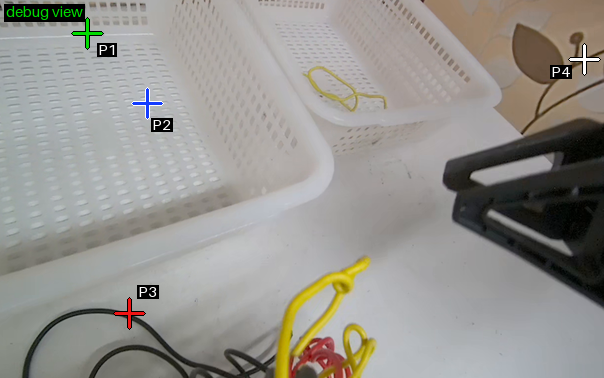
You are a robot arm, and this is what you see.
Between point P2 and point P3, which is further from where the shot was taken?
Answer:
point P2
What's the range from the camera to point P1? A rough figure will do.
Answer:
~37 cm
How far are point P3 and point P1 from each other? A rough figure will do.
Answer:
~30 cm
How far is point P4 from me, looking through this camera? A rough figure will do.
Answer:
~54 cm
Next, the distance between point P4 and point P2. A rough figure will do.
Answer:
~65 cm
